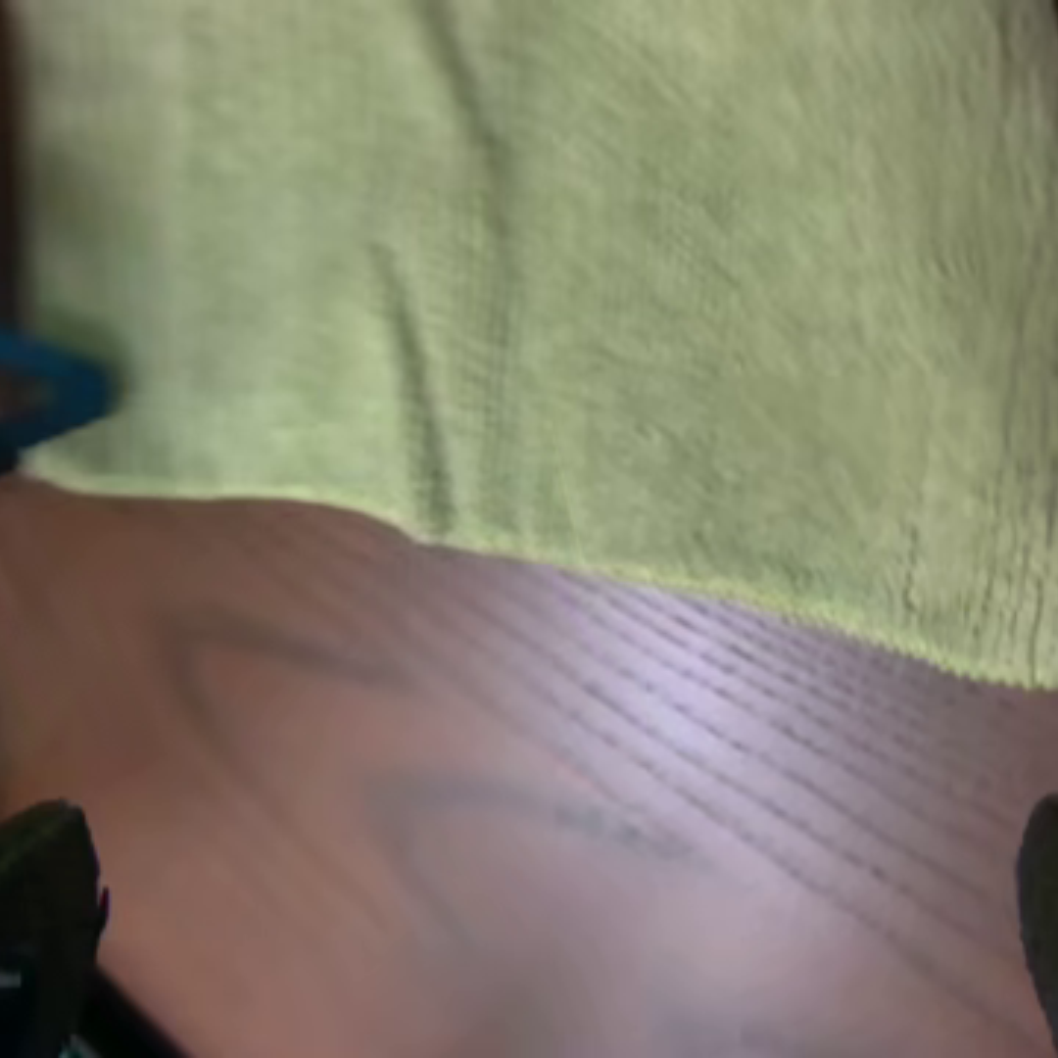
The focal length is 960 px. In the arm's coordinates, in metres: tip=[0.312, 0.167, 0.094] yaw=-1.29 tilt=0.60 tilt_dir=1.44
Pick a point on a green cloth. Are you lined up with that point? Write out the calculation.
Green cloth: pixel (615, 283)
Going straight down, the gripper lands at: (837, 616)
Error right in the image ≈ -0.048 m
Error up in the image ≈ 0.063 m
Image right, in the arm's axes = (cos(yaw), sin(yaw)) = (cos(-1.29), sin(-1.29)) = (0.277, -0.961)
Image up, in the arm's axes = (-sin(yaw), cos(yaw)) = (0.961, 0.277)
Move = error right × image right + error up × image up = -0.048 × (0.277, -0.961) + 0.063 × (0.961, 0.277) = (0.047, 0.064) m
Goal = tip + move = (0.312, 0.167) + (0.047, 0.064) = (0.359, 0.231) m
Distance to move = √(0.047² + 0.064²) = 0.079 m
Lined up (within 0.02 m)? 0.079 ≥ 0.02, so no
